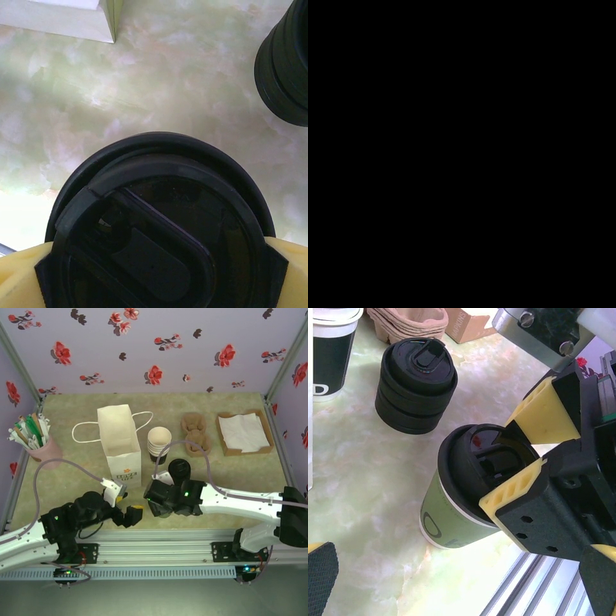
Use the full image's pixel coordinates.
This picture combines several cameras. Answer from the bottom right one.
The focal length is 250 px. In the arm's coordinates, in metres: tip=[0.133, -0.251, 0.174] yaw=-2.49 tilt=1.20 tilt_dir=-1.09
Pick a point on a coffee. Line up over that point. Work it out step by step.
Coffee: at (446, 516)
Spot straight below the gripper: (383, 602)
Error right in the image ~ 0.025 m
Error up in the image ~ 0.051 m
Image right, in the arm's axes = (cos(yaw), sin(yaw)) = (cos(-2.49), sin(-2.49)) = (-0.795, -0.606)
Image up, in the arm's axes = (-sin(yaw), cos(yaw)) = (0.606, -0.795)
Move = error right * image right + error up * image up = 0.025 * (-0.795, -0.606) + 0.051 * (0.606, -0.795) = (0.011, -0.056) m
New position = tip + move = (0.133, -0.251) + (0.011, -0.056) = (0.144, -0.307) m
Length of the move = sqrt(0.011**2 + (-0.056)**2) = 0.057 m
Lined up before moving (within 0.02 m)? 0.057 >= 0.02, so no
